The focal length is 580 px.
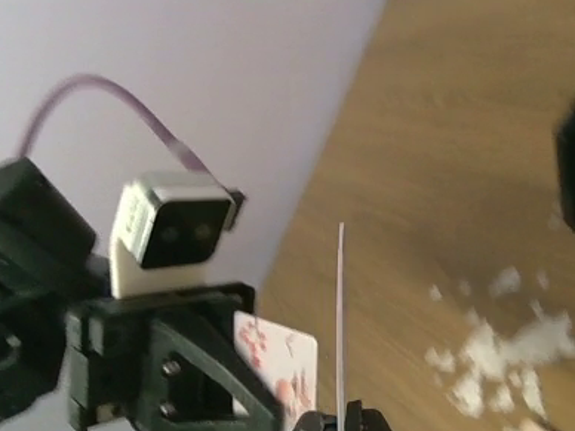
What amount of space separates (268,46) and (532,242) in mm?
499

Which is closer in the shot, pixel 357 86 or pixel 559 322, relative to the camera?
pixel 559 322

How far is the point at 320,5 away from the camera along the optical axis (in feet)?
2.58

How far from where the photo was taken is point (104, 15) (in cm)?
71.1

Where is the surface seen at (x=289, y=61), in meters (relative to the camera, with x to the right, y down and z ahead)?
(0.004, -0.205, 0.786)

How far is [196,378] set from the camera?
0.28 m

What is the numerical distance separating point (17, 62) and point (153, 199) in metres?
0.52

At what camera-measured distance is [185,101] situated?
2.483ft

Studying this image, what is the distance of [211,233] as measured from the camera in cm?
28.9

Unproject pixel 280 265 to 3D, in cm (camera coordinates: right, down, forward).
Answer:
(-0.7, 6.5, 75.2)

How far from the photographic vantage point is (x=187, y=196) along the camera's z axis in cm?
26.8

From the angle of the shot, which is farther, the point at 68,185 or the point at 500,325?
the point at 68,185

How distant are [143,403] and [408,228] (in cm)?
30.4

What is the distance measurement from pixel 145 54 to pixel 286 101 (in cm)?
18.7

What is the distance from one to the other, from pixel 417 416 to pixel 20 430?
1.888 feet

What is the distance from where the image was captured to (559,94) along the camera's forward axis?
1.339ft

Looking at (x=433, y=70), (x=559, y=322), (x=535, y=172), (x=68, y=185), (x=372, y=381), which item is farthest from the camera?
(x=68, y=185)

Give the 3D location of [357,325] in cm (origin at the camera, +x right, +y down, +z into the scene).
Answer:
(6.6, 10.3, 53.5)

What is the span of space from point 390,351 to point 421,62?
31.3cm

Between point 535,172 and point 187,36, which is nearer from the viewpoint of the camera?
point 535,172

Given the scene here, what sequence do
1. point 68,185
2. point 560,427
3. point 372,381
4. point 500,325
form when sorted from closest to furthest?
point 560,427
point 500,325
point 372,381
point 68,185

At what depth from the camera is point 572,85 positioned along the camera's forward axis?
15.77 inches

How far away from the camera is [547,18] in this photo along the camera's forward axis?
45.3 centimetres
